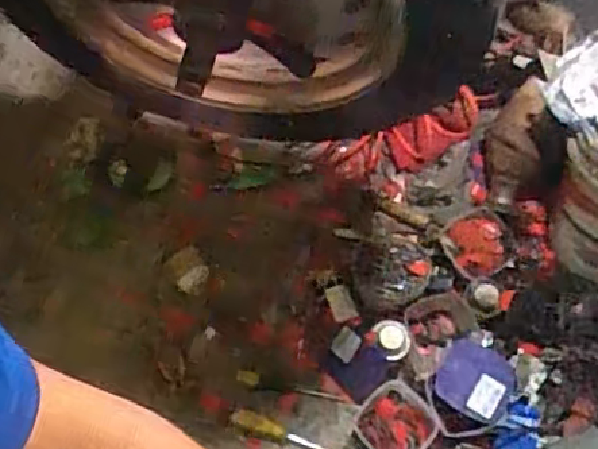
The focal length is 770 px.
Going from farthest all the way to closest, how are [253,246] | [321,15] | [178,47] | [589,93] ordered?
[253,246] → [589,93] → [178,47] → [321,15]

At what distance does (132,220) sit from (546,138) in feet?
2.526

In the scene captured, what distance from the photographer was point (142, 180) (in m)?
1.484

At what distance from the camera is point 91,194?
4.879 feet

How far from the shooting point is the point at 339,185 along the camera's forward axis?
1503mm

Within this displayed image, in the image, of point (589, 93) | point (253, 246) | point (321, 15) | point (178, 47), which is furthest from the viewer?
point (253, 246)

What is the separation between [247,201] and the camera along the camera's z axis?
1.485 metres

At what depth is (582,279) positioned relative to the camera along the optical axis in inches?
55.59

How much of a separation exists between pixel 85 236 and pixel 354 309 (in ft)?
1.756

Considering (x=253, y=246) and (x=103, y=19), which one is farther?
(x=253, y=246)

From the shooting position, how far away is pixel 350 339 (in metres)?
1.345

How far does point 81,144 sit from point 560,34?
935 mm

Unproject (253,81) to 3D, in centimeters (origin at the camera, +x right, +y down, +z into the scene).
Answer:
(-6.1, -19.0, 101.0)

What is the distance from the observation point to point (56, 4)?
0.919 metres

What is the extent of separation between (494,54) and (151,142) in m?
0.742

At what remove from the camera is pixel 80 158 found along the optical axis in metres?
1.487

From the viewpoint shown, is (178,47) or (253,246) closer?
(178,47)

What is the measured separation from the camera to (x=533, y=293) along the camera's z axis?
1332mm

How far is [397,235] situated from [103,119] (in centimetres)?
61.1

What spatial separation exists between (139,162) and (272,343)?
0.436 m

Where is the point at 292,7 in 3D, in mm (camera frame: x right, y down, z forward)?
(-8, -245, 856)

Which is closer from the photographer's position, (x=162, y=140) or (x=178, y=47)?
(x=178, y=47)

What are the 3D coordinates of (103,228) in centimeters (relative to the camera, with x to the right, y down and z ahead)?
(-37.9, 0.8, 146.5)
